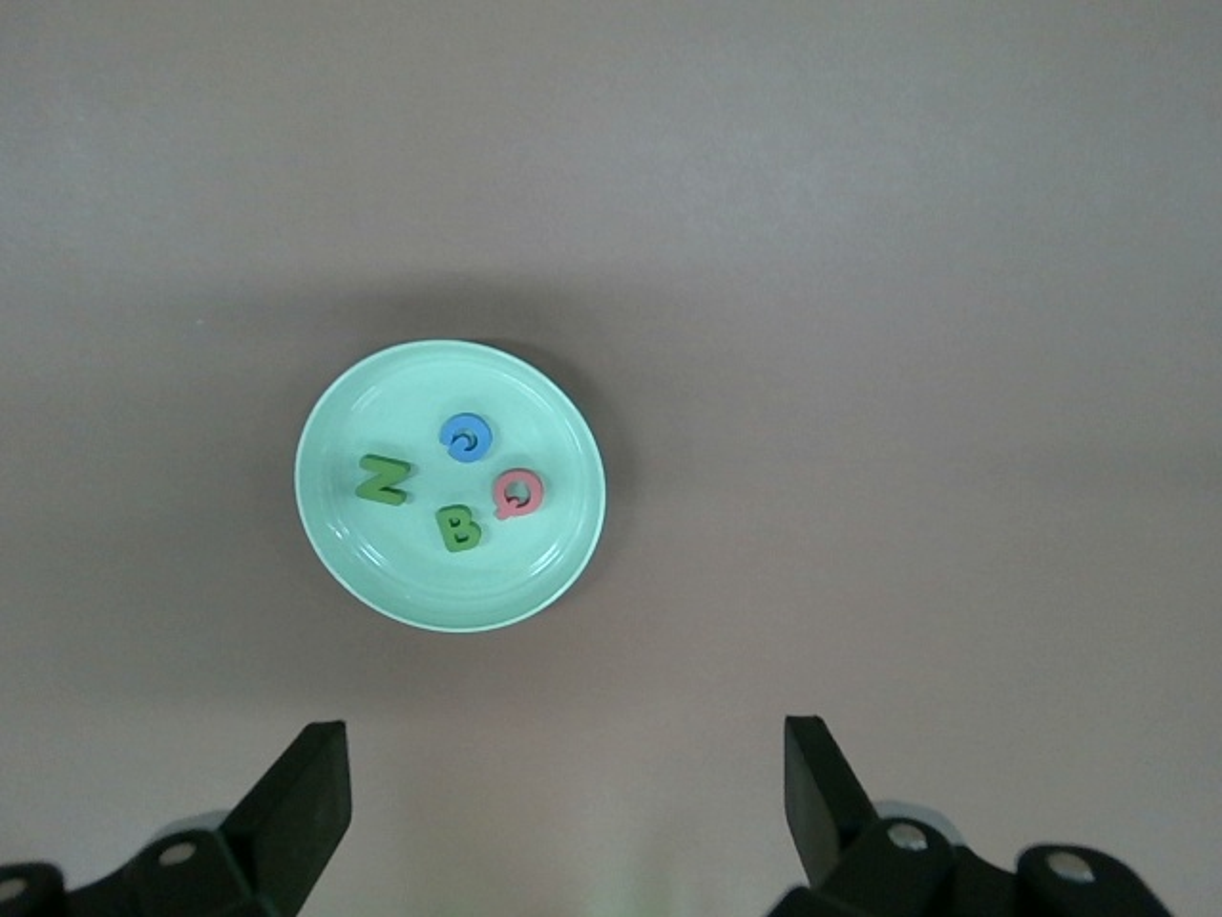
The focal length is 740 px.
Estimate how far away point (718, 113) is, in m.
0.430
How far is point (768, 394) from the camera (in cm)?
47.9
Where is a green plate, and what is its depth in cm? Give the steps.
Pixel: (396, 501)
Opposite edges: (296, 486), (604, 486)
Size in the image = 604 - 296 = 308 px
Real size ~ 19.7 cm
Distance from the camera = focal length * real size / size in the image = 740 * 19.7 / 308 = 47.3 cm
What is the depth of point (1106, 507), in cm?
50.1
